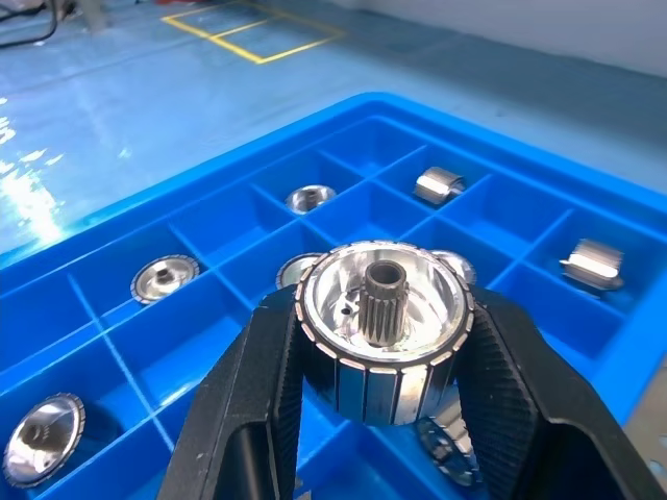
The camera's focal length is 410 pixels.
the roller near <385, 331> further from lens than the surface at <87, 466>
No.
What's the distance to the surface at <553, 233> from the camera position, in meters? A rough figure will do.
0.20 meters.
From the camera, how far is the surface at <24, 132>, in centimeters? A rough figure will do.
41 centimeters.
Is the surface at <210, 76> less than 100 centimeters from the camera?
Yes.
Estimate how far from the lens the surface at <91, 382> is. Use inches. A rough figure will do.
7 inches.
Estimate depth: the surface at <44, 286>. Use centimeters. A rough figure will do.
19 centimeters.
